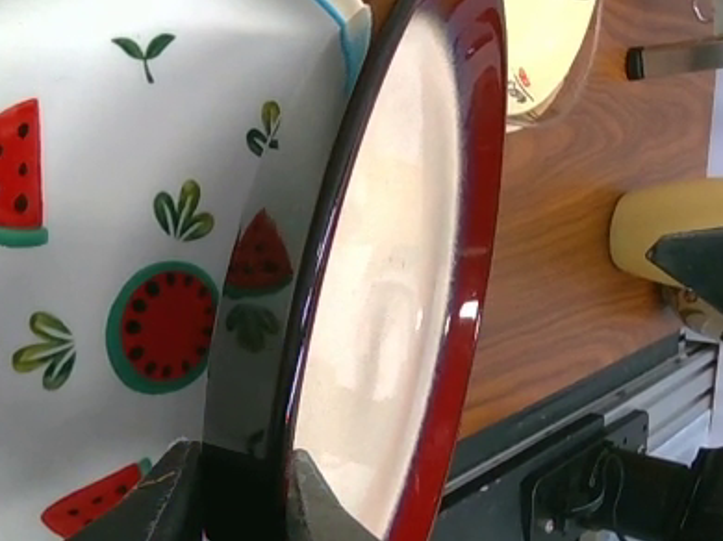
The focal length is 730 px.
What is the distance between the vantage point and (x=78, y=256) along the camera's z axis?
188 millimetres

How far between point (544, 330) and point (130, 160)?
359 millimetres

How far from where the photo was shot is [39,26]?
0.556 feet

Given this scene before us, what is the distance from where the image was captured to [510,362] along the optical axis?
1.530 ft

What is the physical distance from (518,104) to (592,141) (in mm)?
159

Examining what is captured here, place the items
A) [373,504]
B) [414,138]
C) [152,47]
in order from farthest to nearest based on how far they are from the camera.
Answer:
[373,504]
[414,138]
[152,47]

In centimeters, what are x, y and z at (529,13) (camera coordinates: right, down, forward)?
(8.5, -13.0, 39.4)

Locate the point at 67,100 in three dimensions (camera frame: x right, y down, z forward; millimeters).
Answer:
(-74, -43, 179)

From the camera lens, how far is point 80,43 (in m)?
0.178

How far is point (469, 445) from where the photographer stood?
439mm

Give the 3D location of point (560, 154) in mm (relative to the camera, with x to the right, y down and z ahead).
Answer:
(126, -73, 488)

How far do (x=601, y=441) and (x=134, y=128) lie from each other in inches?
18.52

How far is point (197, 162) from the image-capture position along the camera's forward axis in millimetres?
211

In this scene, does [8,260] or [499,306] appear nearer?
[8,260]

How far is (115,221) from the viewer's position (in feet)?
0.638

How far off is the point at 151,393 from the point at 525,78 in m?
0.271

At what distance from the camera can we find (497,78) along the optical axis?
0.243 metres

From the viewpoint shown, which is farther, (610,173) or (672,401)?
(672,401)

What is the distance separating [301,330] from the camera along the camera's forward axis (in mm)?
116

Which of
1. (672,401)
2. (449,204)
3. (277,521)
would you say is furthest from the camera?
(672,401)

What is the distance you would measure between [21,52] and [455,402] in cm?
19.5

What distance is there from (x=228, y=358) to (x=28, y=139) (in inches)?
3.47

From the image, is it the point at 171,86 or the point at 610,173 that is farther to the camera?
the point at 610,173
